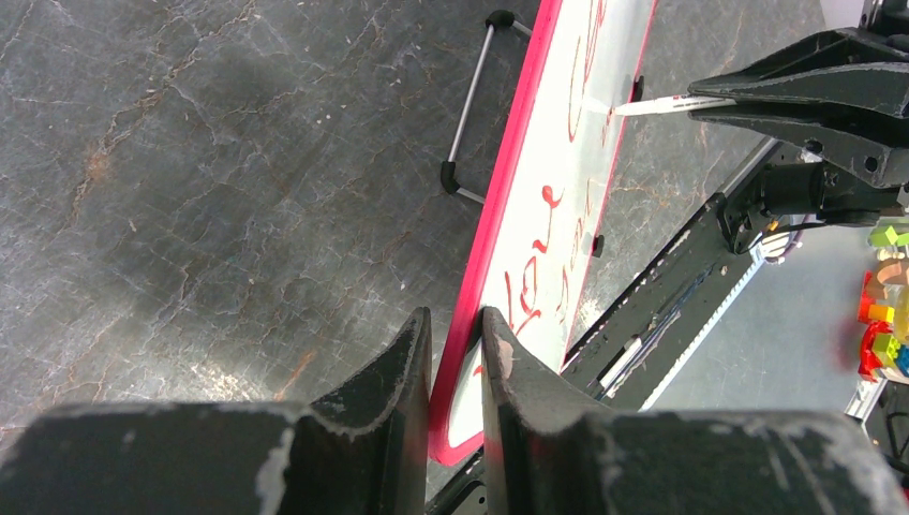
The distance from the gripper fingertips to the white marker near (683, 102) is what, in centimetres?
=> 24.2 centimetres
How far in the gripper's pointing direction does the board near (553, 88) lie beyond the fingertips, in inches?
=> 2.7 inches
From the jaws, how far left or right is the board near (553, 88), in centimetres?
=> 3.5 centimetres right
